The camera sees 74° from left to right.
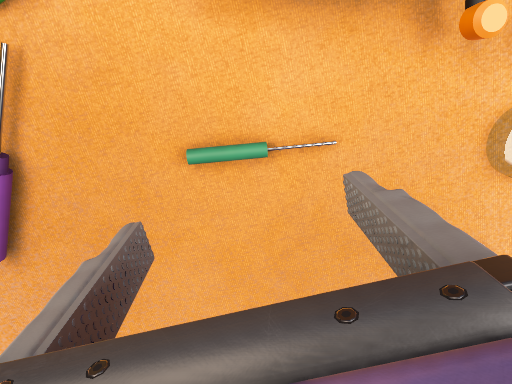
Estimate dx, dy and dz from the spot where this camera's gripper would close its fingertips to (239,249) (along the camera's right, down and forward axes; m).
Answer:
(-0.013, 0.052, 0.200)

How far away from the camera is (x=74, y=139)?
33.8 cm

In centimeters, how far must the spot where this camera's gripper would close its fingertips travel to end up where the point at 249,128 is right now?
17.4

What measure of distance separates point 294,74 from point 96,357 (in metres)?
0.30

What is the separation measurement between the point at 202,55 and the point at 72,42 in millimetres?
119

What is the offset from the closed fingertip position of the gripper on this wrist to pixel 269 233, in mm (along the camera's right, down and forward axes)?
(21, 33, 195)

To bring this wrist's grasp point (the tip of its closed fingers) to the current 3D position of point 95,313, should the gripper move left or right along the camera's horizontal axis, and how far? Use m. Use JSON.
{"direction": "left", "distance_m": 0.053}

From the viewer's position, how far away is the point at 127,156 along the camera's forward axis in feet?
1.14

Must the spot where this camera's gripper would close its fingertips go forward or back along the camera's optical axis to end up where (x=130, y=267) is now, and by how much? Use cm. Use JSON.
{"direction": "back", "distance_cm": 2.7}

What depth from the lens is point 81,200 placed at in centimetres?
36.0

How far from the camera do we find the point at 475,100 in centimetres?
34.0

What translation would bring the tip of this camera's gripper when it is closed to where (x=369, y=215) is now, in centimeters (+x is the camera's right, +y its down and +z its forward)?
(5.4, -0.4, -4.2)

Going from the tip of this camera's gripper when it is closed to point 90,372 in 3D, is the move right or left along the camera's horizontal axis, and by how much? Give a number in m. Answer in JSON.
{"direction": "left", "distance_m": 0.027}

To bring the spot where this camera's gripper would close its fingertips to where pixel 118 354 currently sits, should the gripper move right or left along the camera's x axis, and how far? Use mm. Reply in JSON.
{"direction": "left", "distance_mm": 23}

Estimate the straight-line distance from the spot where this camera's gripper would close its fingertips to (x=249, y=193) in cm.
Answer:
17.9

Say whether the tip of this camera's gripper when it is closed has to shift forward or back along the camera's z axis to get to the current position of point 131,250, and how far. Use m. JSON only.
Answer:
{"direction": "back", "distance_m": 0.023}

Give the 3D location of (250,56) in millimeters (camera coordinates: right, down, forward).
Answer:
(-5, -128, 319)

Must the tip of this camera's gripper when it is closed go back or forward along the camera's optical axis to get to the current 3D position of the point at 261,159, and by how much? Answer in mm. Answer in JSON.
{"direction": "forward", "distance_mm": 167}

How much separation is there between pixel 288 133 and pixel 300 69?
62mm

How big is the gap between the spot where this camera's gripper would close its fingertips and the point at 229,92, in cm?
18.3
